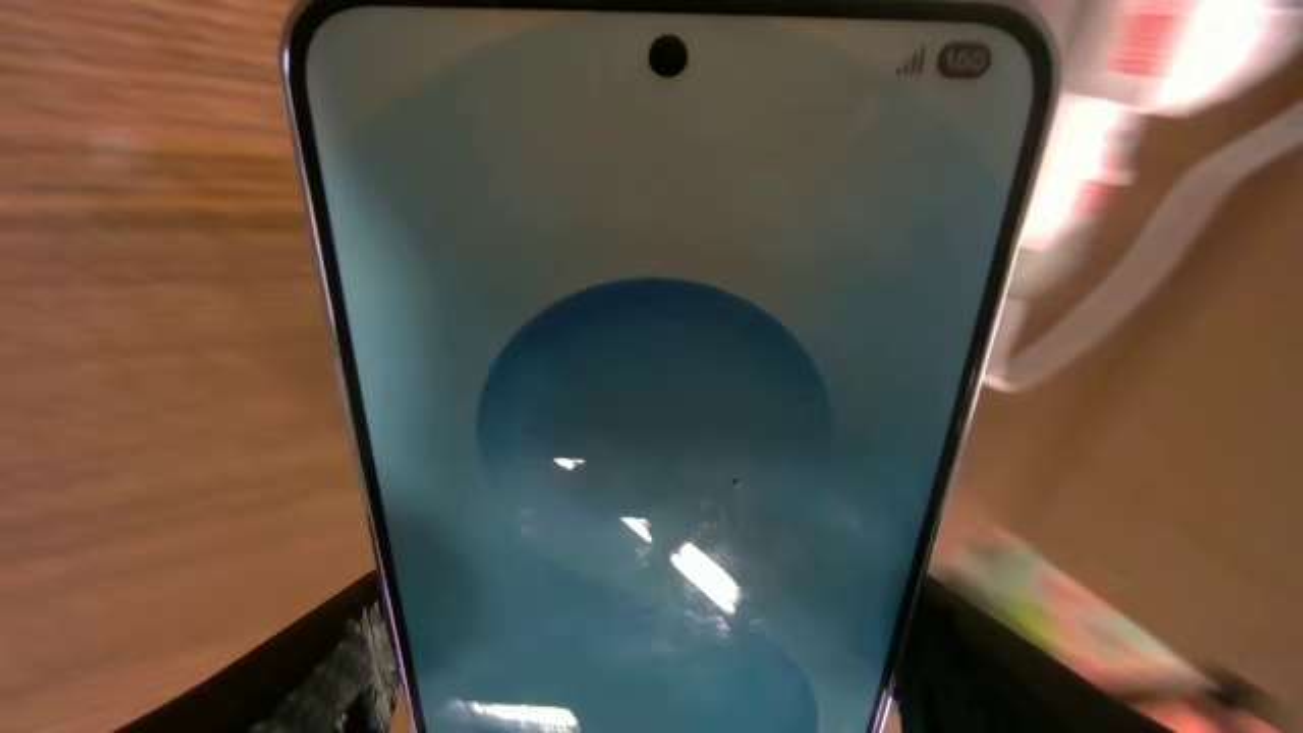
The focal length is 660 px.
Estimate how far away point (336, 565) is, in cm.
18.6
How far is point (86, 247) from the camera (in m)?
0.11
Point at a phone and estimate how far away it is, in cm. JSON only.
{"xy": [666, 202], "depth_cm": 6.4}
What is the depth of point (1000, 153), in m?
0.06
